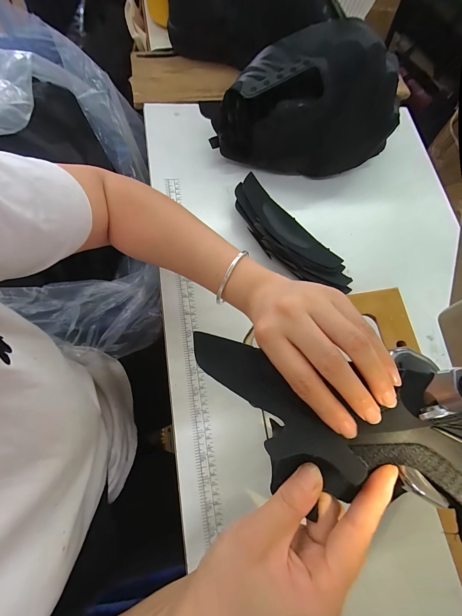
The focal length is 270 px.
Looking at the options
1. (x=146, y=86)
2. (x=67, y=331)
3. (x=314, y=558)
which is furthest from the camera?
(x=146, y=86)

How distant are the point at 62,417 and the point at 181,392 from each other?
0.140m

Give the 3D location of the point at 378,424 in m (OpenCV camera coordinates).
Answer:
(0.097, 0.077, 0.178)

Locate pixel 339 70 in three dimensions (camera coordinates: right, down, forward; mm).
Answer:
(140, -308, 352)

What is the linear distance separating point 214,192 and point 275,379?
0.354m

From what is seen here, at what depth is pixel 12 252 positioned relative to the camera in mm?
202

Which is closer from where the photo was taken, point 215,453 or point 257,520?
point 257,520

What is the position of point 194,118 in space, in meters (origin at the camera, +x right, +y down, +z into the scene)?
(-0.062, -0.324, 0.464)

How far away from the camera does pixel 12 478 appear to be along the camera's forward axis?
0.196 m

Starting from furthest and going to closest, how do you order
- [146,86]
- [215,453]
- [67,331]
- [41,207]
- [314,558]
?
[146,86], [67,331], [215,453], [41,207], [314,558]

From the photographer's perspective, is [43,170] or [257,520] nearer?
[257,520]

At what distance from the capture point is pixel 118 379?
0.449 metres

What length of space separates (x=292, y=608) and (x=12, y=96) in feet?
2.015

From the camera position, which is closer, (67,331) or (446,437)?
(446,437)

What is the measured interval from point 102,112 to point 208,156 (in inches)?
6.58

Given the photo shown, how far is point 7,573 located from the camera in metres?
0.179

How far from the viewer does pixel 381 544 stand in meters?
0.312

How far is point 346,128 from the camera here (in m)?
0.405

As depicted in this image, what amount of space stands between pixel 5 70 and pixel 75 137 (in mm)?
110

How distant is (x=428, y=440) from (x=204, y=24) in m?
0.680

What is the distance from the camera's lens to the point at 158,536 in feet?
1.172

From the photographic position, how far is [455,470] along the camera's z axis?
0.543ft

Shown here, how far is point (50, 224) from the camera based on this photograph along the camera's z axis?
0.223m
